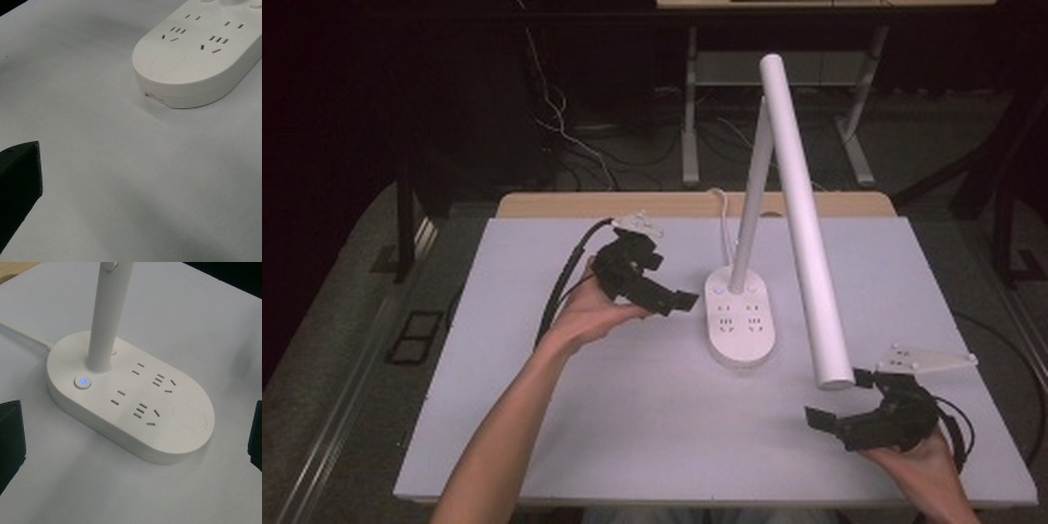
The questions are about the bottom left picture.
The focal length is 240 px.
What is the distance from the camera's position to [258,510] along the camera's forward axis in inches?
9.05

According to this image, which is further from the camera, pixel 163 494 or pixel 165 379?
pixel 165 379

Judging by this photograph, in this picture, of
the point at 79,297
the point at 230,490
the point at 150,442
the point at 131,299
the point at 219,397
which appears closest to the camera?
the point at 150,442

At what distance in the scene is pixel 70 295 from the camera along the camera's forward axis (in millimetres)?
339

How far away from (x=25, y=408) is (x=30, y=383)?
0.030 meters

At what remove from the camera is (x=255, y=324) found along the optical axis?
0.402 meters

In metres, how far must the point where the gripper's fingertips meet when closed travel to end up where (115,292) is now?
0.093

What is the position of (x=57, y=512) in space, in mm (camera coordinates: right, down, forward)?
(-60, 97, 187)

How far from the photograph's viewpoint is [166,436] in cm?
21.4

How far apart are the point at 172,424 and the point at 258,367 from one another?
7.79 inches

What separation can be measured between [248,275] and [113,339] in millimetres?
461

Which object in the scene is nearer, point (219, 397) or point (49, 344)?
point (49, 344)

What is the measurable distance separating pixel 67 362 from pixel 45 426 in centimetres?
6.6

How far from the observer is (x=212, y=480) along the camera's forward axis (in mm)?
235

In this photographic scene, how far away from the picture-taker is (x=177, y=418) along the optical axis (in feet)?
0.744

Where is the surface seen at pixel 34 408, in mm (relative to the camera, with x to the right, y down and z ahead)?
(-97, 16, 231)

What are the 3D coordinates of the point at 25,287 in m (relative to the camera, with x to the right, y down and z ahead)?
(-0.150, -0.150, 0.327)

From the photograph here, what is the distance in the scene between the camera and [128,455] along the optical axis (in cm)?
22.8

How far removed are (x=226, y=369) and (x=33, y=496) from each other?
0.276 meters

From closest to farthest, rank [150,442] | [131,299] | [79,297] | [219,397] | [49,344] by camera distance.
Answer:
[150,442], [49,344], [219,397], [79,297], [131,299]

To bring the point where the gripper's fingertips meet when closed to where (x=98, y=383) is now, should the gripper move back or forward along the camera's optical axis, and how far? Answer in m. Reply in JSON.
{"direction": "forward", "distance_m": 0.114}

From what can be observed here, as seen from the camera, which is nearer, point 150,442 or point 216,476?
point 150,442

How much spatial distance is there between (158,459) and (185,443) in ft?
0.093

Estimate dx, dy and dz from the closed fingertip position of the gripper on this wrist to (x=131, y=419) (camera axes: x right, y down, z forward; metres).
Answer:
(-0.001, 0.017, 0.101)

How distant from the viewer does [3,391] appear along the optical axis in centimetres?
23.3

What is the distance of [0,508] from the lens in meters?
0.179

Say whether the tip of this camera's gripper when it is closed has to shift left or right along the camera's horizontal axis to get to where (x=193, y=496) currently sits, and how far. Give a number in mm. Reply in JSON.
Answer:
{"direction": "right", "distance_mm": 56}
